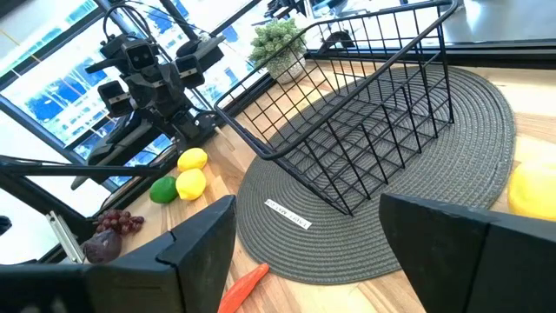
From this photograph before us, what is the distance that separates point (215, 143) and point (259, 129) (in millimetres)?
147

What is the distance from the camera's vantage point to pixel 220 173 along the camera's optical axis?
55.6 cm

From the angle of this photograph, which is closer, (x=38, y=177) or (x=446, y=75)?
(x=446, y=75)

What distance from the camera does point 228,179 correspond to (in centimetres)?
52.0

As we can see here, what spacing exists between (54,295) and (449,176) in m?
0.303

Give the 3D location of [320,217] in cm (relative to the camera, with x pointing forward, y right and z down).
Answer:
(32.7, 4.3, 7.0)

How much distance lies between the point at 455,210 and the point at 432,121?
283 mm

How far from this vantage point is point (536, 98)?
0.280m

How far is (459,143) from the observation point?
0.957 ft

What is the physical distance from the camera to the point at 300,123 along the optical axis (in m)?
0.522

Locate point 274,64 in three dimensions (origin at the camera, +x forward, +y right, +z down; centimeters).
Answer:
(65.9, -1.9, -21.7)

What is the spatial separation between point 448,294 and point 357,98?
42.9 cm

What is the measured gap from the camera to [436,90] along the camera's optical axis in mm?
374

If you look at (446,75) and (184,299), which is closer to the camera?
(184,299)

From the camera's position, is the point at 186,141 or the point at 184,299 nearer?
the point at 184,299

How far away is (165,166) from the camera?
0.730m

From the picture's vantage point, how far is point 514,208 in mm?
188

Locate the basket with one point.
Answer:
(365, 113)
